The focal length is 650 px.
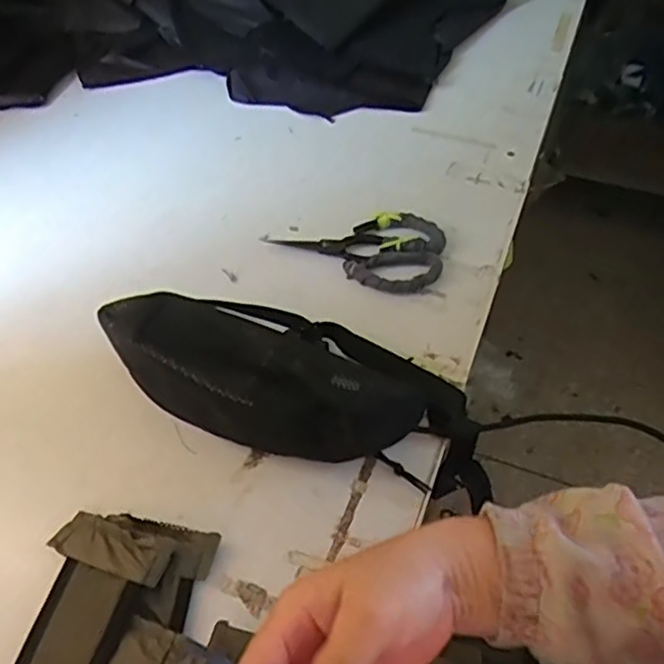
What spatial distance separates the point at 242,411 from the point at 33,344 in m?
0.25

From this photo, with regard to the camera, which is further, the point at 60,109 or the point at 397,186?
the point at 60,109

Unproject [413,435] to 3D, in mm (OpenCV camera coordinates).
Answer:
(68, 86, 543)

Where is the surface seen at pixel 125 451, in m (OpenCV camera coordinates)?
(-0.177, 0.102, 0.559)

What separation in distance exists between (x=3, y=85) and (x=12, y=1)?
16.2cm

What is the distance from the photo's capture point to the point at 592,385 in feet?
4.61

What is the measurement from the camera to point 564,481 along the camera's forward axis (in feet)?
4.22

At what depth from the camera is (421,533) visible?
1.158 feet

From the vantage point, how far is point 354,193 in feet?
2.42

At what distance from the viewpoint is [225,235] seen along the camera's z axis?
2.305 feet

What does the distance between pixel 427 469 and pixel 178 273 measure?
324mm

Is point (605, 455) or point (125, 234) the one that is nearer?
point (125, 234)

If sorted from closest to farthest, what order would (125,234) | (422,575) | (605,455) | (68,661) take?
(422,575), (68,661), (125,234), (605,455)

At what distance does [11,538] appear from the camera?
515 millimetres

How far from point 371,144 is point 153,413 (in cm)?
40.6

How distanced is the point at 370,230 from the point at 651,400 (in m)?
0.99

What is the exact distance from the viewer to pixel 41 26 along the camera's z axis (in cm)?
89.9

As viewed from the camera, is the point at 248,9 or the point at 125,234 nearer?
the point at 125,234

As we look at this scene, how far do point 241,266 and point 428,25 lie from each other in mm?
442

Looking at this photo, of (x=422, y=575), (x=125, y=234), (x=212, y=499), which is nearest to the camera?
(x=422, y=575)

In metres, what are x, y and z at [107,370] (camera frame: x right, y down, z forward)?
(-0.207, 0.036, 0.602)

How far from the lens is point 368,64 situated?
33.05 inches

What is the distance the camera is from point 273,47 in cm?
85.6
